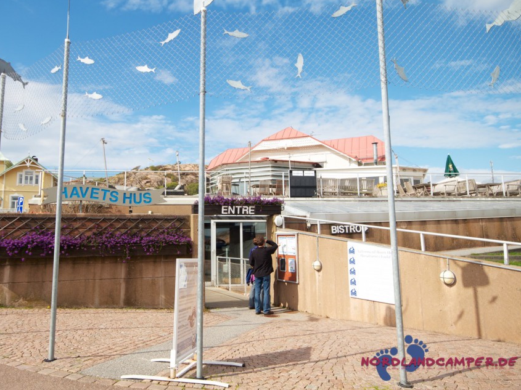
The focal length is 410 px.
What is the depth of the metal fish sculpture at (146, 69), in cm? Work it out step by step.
Opposite edges: (136, 69), (155, 68)
Real size ≈ 30.7 cm
Size in pixels = √((155 - 136)² + (69 - 68)²) = 19 px
Distance from the camera = focal length × real size / size in pixels = 410 × 30.7 / 19 = 662.5 cm
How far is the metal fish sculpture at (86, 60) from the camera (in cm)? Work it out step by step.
Opposite edges: (77, 57), (94, 63)
Real size ≈ 28.6 cm
Size in pixels = √((94 - 77)² + (63 - 57)²) = 18 px
Distance from the camera = focal length × real size / size in pixels = 410 × 28.6 / 18 = 651.4 cm
